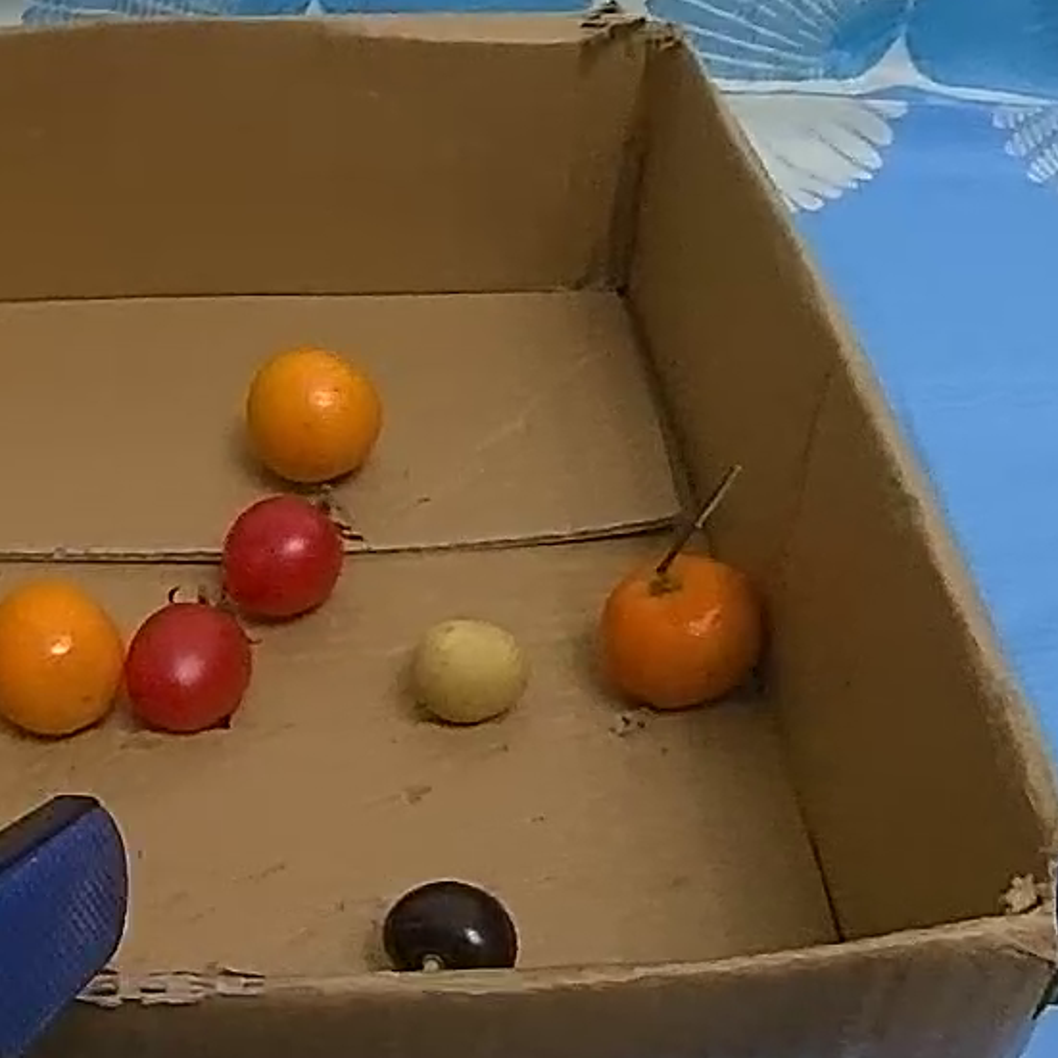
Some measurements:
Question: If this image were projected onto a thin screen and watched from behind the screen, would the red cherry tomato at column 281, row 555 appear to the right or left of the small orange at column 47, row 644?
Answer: Left

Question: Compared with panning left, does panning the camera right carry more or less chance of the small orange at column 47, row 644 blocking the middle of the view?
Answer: Less

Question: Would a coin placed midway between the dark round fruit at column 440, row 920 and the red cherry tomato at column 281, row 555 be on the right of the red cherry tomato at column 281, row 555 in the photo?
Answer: Yes

